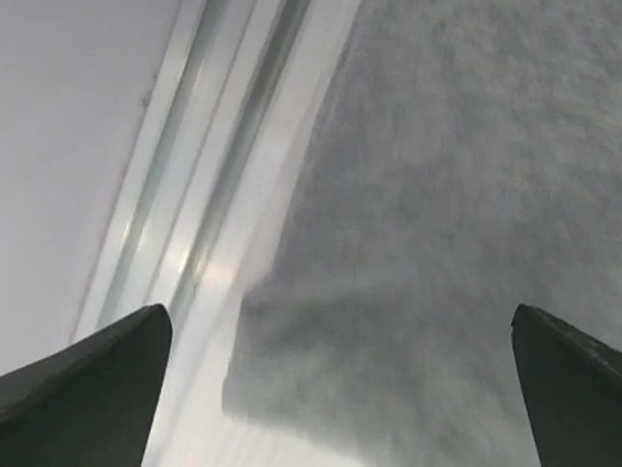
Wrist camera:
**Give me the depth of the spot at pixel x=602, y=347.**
~0.108 m.

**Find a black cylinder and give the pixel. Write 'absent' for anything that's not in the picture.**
absent

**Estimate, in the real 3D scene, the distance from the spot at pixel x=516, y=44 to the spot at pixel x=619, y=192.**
~0.053 m.

